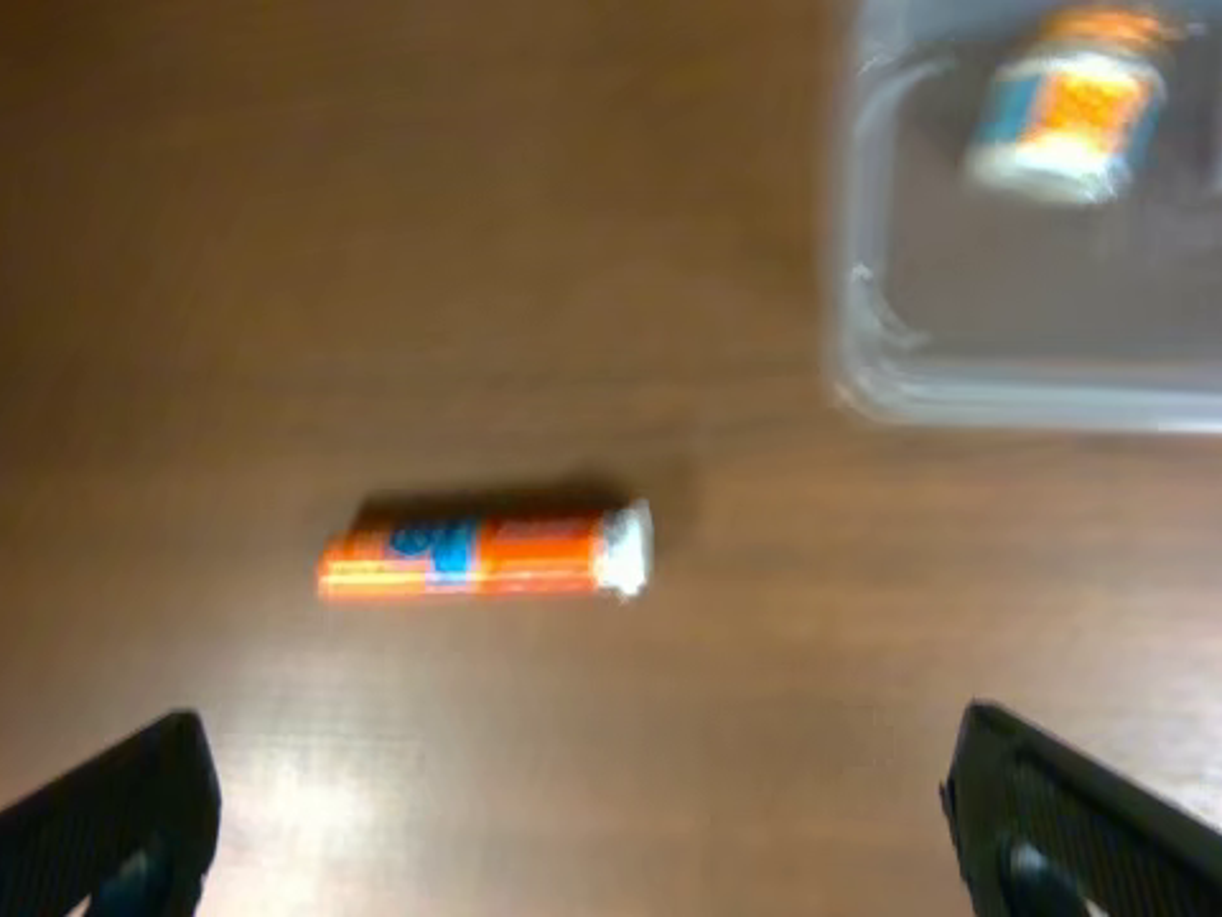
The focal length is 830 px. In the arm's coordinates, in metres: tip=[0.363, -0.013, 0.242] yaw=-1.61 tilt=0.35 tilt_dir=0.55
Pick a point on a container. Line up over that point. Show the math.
Container: pixel (1185, 306)
Going straight down, the gripper lands at: (713, 443)
Gap right in the picture ≈ 0.167 m
Gap up in the picture ≈ 0.057 m
Picture right, in the arm's axes = (cos(yaw), sin(yaw)) = (cos(-1.61), sin(-1.61)) = (-0.039, -0.999)
Picture up, in the arm's axes = (-sin(yaw), cos(yaw)) = (0.999, -0.039)
Move = gap right × picture right + gap up × picture up = 0.167 × (-0.039, -0.999) + 0.057 × (0.999, -0.039) = (0.050, -0.169) m
Target = tip + move = (0.363, -0.013) + (0.050, -0.169) = (0.413, -0.182) m
Length of the move = √(0.050² + (-0.169)²) = 0.176 m
Lined up before moving (within 0.02 m)? 0.176 ≥ 0.02, so no
